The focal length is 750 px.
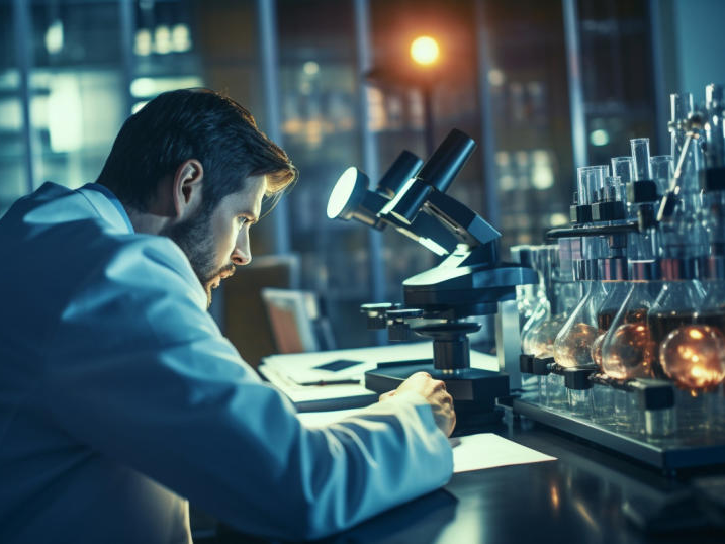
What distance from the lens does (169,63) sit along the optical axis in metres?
5.16

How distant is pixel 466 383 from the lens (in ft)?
4.07

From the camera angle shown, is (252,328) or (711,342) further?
(252,328)

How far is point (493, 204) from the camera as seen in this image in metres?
5.34

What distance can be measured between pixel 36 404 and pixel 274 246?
14.5 ft

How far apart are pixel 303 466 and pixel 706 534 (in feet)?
1.26

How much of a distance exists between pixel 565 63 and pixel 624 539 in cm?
521

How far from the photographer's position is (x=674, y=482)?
872 millimetres

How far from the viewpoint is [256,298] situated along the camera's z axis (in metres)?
3.30

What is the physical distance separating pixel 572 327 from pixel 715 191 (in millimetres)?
290

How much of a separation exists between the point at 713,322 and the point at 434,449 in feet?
1.24

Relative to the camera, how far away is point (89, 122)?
200 inches

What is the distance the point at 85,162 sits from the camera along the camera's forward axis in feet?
16.9

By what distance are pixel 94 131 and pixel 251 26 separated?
1.31 metres

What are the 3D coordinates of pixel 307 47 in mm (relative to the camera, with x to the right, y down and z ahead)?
(-387, -1589, 5294)

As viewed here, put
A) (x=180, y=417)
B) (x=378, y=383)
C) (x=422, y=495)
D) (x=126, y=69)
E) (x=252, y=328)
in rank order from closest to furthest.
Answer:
(x=180, y=417) → (x=422, y=495) → (x=378, y=383) → (x=252, y=328) → (x=126, y=69)

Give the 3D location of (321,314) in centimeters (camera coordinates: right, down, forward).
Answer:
(-14, 15, 260)

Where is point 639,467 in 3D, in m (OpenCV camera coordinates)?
(0.34, 0.24, 0.95)

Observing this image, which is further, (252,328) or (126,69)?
(126,69)

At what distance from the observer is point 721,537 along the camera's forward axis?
68 centimetres

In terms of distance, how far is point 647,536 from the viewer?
0.72m

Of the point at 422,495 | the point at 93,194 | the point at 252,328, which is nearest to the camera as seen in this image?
the point at 422,495

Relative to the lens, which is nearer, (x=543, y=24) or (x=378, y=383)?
(x=378, y=383)
